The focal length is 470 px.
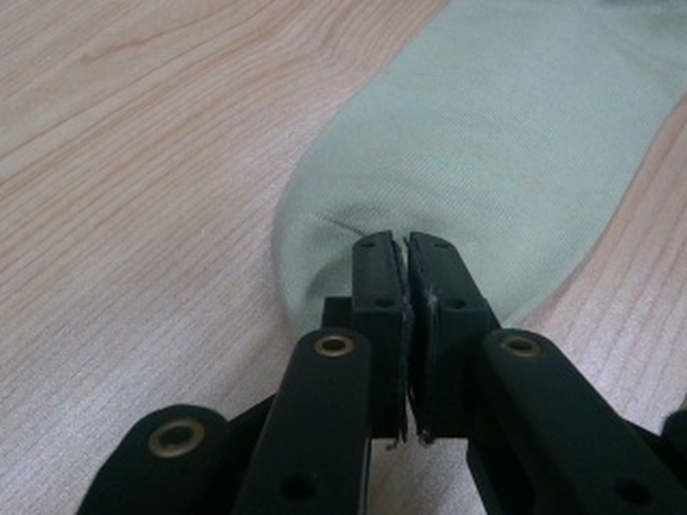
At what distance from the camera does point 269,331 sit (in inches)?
4.28

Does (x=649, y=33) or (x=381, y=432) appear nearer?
(x=381, y=432)

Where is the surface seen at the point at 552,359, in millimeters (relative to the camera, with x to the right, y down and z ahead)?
(30, 15, 66)

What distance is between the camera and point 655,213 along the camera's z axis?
127 mm

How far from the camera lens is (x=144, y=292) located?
0.365 ft

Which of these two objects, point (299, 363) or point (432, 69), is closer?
point (299, 363)

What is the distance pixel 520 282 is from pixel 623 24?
11.0 cm

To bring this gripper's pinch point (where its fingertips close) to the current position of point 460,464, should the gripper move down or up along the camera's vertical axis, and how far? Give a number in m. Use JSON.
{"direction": "down", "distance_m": 0.037}

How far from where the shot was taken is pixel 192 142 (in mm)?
129

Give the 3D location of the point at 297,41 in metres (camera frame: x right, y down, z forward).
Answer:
(-0.014, -0.068, 0.146)

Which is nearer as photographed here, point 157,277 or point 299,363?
point 299,363

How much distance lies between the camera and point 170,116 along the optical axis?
0.434 feet

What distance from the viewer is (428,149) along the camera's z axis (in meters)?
0.128

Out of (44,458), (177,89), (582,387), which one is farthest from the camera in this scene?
(177,89)

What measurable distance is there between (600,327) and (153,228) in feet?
0.373

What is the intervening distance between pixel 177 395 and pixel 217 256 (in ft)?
0.111

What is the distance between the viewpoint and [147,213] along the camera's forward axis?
0.393 ft

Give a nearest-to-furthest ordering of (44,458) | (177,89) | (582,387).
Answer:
(582,387) < (44,458) < (177,89)

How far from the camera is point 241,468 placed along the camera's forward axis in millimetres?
62

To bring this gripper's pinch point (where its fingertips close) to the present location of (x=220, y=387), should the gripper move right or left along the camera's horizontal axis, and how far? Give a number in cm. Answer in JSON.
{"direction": "left", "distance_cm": 4.0}

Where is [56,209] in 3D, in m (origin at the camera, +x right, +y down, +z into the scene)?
(-0.072, -0.012, 0.119)

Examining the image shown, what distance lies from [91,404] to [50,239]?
0.141 ft

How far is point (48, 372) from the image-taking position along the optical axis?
0.338ft

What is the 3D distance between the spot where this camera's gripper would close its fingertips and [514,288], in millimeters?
30

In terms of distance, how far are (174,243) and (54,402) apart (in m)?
0.043

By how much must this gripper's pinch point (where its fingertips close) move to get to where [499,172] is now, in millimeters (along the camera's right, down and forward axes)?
(30, -31, 15)

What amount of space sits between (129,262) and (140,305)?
12mm
